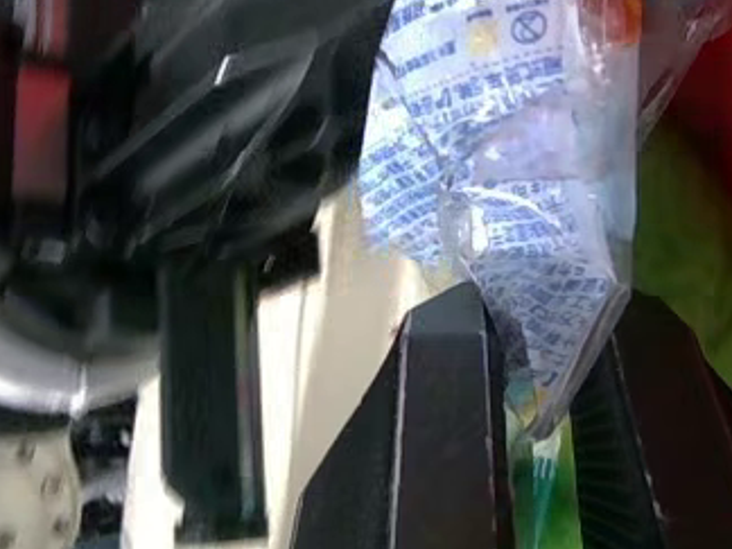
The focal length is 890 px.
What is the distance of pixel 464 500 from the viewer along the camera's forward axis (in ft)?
0.203

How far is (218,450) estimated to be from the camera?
14.0 cm

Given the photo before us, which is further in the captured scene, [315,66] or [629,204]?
[315,66]

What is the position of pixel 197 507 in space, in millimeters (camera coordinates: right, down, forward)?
(-26, 37, 141)

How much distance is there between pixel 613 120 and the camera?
0.244ft

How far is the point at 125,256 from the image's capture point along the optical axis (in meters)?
0.135

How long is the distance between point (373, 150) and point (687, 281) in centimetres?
6.7

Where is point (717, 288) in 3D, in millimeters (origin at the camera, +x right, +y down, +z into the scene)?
(55, 2, 135)

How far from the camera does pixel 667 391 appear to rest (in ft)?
0.222

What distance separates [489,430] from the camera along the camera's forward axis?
0.216 ft

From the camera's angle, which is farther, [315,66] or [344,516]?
[315,66]

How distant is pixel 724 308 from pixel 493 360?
79 mm

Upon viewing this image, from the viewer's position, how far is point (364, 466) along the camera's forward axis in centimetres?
6.6

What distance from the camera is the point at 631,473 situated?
2.50 inches

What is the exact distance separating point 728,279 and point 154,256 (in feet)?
0.294

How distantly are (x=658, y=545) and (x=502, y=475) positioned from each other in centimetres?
1.2

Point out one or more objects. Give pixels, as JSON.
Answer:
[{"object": "clear packet", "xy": [491, 102]}]
